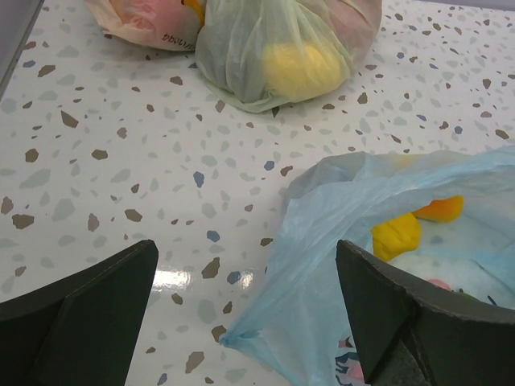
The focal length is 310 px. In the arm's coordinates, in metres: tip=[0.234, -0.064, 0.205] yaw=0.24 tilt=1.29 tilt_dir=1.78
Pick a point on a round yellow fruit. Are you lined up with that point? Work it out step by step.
Round yellow fruit: at (304, 71)
Going straight down, the gripper lands at: (233, 300)
Gap right in the image ≈ 0.071 m
Gap up in the image ≈ 0.242 m
Image right, in the arm's axes = (cos(yaw), sin(yaw)) = (cos(0.24), sin(0.24)) = (0.971, 0.238)
Image up, in the arm's axes = (-sin(yaw), cos(yaw)) = (-0.238, 0.971)
Move = gap right · image right + gap up · image up = 0.071 · (0.971, 0.238) + 0.242 · (-0.238, 0.971) = (0.011, 0.252) m
New position = tip + move = (0.234, -0.064) + (0.011, 0.252) = (0.245, 0.188) m
Length of the move = √(0.011² + 0.252²) = 0.252 m
Lined up (within 0.02 m)? 0.252 ≥ 0.02, so no
